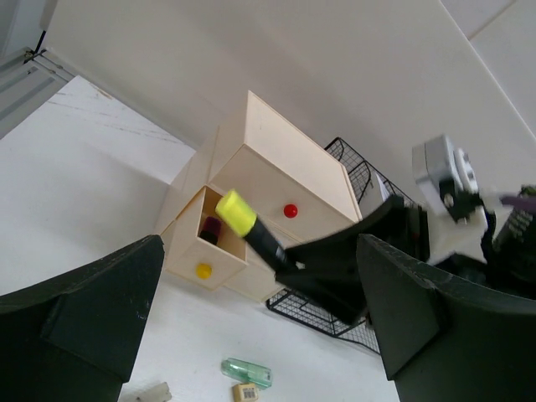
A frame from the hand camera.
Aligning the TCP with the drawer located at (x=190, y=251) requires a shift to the left.
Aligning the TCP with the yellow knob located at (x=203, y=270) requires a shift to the left.
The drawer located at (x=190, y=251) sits 37.0 cm from the camera.
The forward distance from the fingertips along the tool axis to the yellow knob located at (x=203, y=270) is 10.2 cm.
